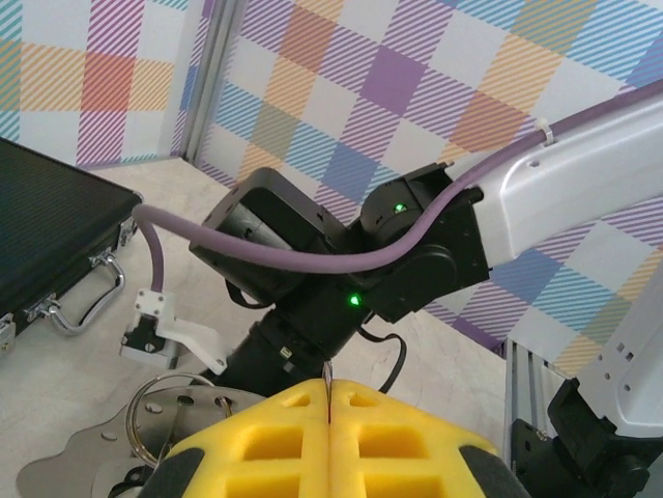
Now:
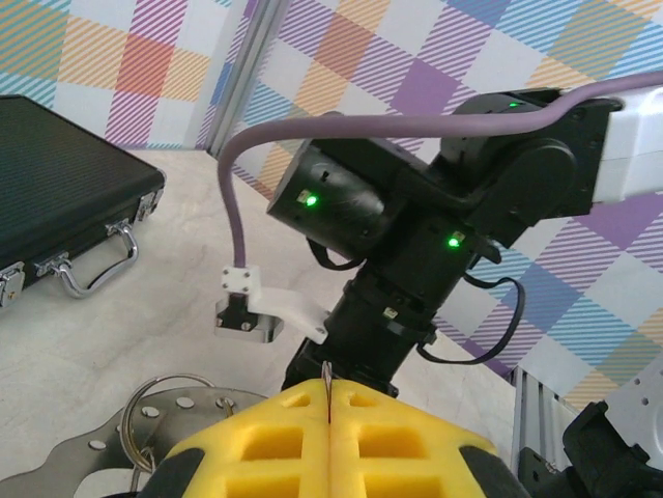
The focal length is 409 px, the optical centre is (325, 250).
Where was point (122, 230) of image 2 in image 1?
[106, 260]
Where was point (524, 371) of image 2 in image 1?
[514, 342]
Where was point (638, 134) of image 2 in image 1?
moved
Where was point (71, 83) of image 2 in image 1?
[35, 110]
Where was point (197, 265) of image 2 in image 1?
[185, 282]
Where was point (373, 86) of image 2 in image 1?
[341, 77]
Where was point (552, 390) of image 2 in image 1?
[542, 357]
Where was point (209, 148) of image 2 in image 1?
[185, 154]
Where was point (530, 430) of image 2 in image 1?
[522, 400]
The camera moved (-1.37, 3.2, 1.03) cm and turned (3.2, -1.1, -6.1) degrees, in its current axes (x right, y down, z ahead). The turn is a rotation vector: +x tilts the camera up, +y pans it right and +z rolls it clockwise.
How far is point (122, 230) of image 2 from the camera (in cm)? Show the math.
Match in image 1: (106, 260)
Lens distortion: small
With the camera's turn undone = (106, 260) rotated by (-3.2, 1.1, 6.1) degrees = (115, 260)
Shift in y = 260 − 230 = 30 px
Pixels from centre = 260 − 250 = 10 px
Depth = (focal length × move down − pixels from centre × move ahead) / shift = (409 × 3.2 − 10 × 1.03) / 30 = (1308.8 − 10.3) / 30 = 1298.5 / 30 = 43.3 cm
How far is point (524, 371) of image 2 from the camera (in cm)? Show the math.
Match in image 1: (514, 342)
Lens distortion: small
With the camera's turn undone = (514, 342) rotated by (-3.2, 1.1, 6.1) degrees = (514, 388)
Shift in y = 388 − 371 = 17 px
Pixels from centre = 388 − 250 = 138 px
Depth = (focal length × move down − pixels from centre × move ahead) / shift = (409 × 3.2 − 138 × 1.03) / 17 = (1308.8 − 142.14) / 17 = 1166.66 / 17 = 68.6 cm
